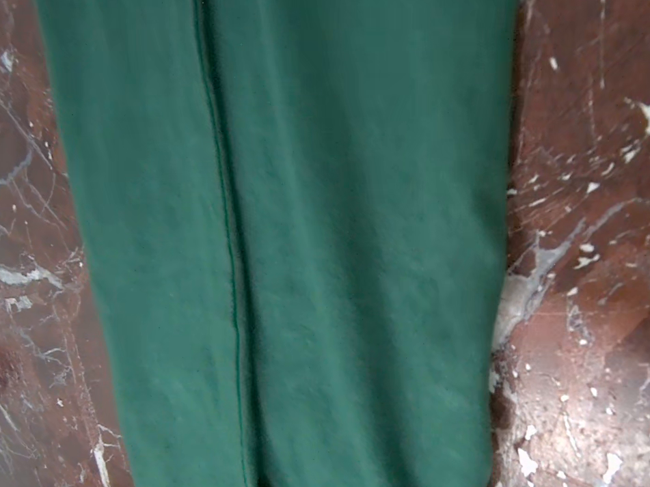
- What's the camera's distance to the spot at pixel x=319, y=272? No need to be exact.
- 17 cm
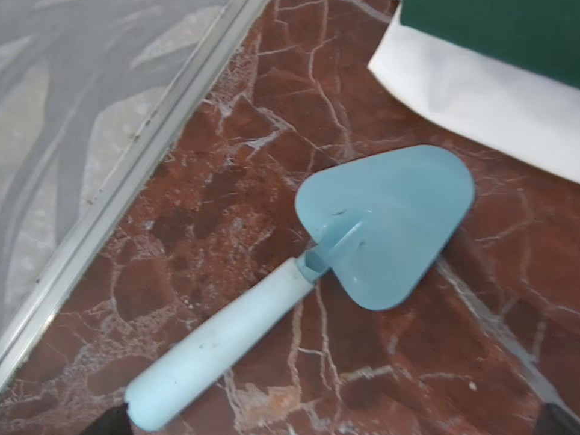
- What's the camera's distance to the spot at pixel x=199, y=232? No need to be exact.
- 24 cm
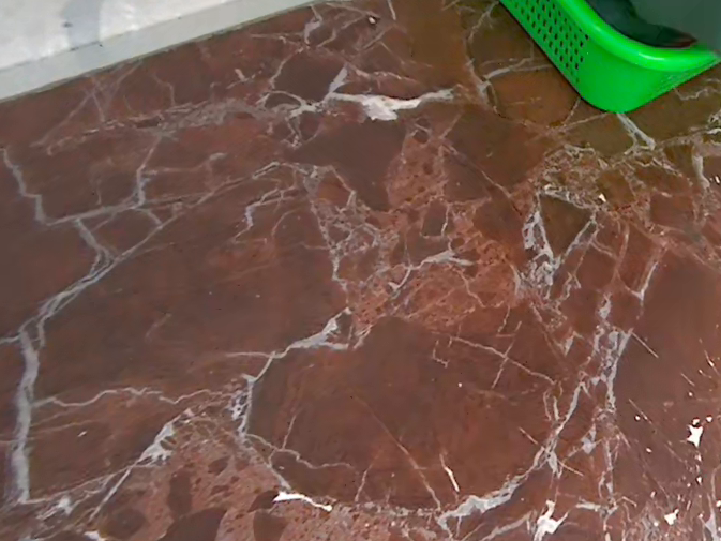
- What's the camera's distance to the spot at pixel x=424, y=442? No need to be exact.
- 41 cm
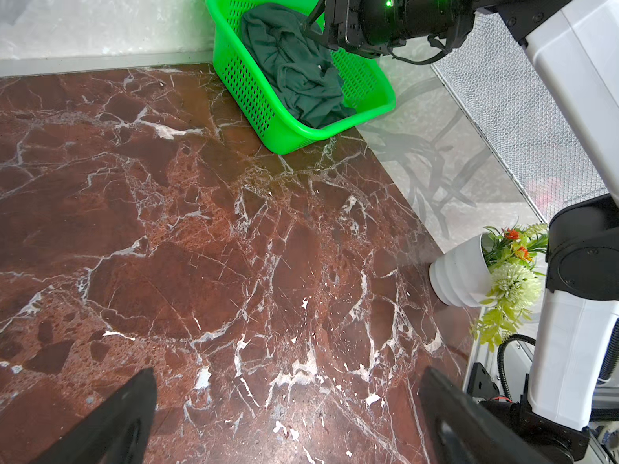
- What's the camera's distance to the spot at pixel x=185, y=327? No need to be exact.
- 27 cm
